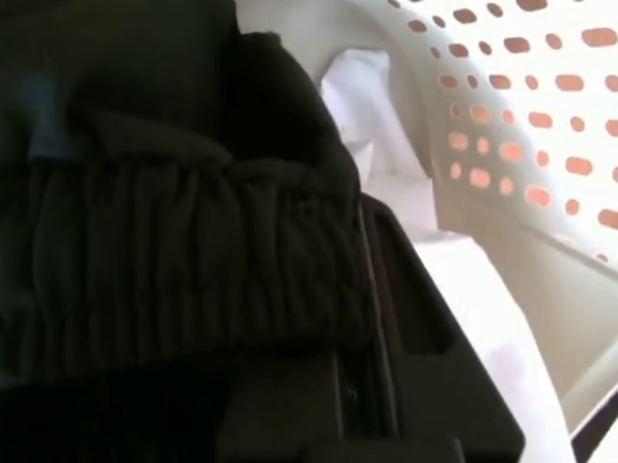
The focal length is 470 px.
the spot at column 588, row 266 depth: 36.2 centimeters
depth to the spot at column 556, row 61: 33.5 centimeters
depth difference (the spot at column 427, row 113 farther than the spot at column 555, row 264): 11.1 centimeters
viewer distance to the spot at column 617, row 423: 30.3 centimeters
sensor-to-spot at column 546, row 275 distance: 38.2 centimeters
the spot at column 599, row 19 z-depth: 28.4 centimeters
